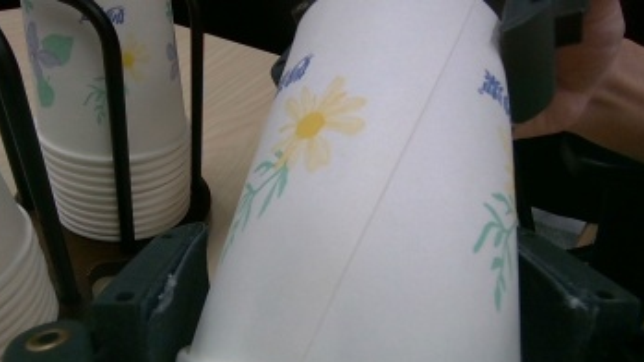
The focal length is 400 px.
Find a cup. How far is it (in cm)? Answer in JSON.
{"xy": [375, 229], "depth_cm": 5.5}
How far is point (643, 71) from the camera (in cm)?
22.0
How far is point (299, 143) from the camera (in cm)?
6.5
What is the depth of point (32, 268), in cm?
14.5
